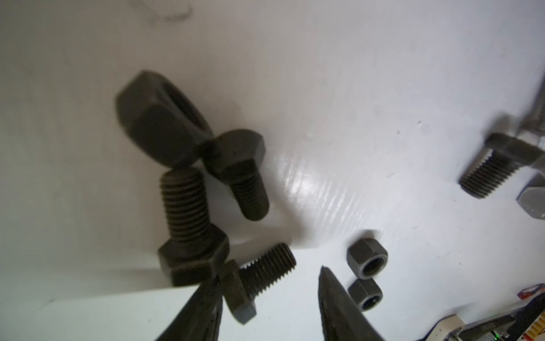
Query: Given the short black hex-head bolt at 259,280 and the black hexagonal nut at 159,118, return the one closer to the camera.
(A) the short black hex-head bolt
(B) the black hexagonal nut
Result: B
